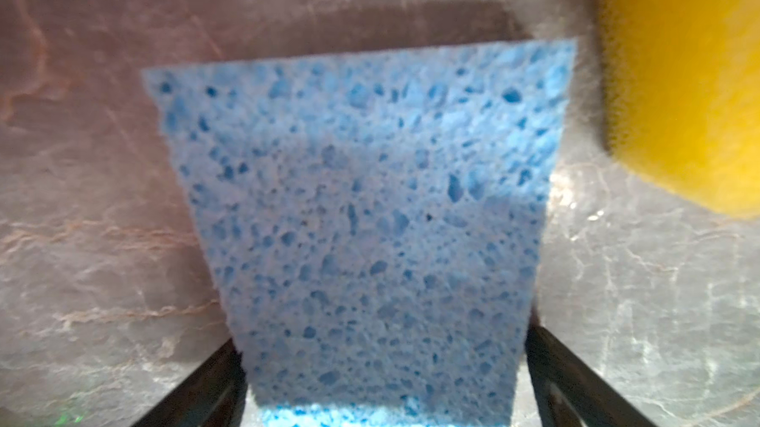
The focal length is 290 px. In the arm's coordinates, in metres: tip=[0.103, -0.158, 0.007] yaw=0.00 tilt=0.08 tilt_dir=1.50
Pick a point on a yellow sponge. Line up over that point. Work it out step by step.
Yellow sponge: pixel (696, 103)
Spot straight below the gripper: (390, 344)
Gap right in the picture ≈ 0.051 m
Gap up in the picture ≈ 0.076 m
Picture right, in the arm's axes = (cos(yaw), sin(yaw)) = (cos(0.00), sin(0.00)) = (1.000, 0.000)
Picture up, in the arm's axes = (-sin(yaw), cos(yaw)) = (0.000, 1.000)
Move = gap right · picture right + gap up · picture up = 0.051 · (1.000, 0.000) + 0.076 · (0.000, 1.000) = (0.051, 0.076) m
Goal = tip + move = (0.103, -0.158) + (0.051, 0.076) = (0.154, -0.082) m
Length of the move = √(0.051² + 0.076²) = 0.092 m
Lined up already (within 0.02 m)? 0.092 ≥ 0.02, so no
